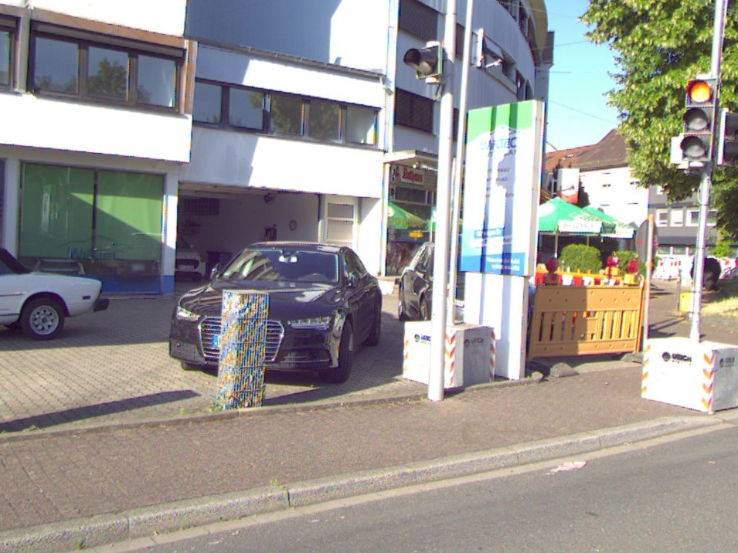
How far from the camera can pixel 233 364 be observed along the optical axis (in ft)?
21.0

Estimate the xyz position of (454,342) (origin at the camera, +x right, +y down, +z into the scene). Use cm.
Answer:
(89, 66, 816)

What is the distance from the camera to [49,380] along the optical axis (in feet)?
23.1

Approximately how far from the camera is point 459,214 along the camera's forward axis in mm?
9335

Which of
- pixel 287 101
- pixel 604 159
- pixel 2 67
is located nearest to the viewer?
pixel 2 67

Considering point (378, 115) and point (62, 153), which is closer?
point (62, 153)

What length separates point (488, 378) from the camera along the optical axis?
8.29m

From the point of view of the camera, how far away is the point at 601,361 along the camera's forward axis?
10.5m

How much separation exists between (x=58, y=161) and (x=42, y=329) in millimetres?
7233

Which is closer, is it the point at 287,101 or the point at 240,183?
the point at 240,183

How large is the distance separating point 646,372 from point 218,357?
184 inches

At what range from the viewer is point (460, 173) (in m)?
9.34

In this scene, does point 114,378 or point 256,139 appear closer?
point 114,378

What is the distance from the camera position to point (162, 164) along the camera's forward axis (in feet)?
57.9

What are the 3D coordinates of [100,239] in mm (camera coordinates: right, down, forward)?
(-6165, -825, 16999)

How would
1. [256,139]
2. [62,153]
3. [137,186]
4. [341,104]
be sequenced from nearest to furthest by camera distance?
[62,153], [137,186], [256,139], [341,104]

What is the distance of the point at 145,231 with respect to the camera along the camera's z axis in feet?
57.8

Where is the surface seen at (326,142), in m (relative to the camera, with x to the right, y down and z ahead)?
(-1.18, -3.49, 20.48)

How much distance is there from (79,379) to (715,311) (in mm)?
13416

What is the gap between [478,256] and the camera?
29.9ft

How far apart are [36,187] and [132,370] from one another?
9870 mm

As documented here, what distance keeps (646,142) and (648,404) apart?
34.5ft

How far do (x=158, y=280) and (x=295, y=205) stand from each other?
671 centimetres
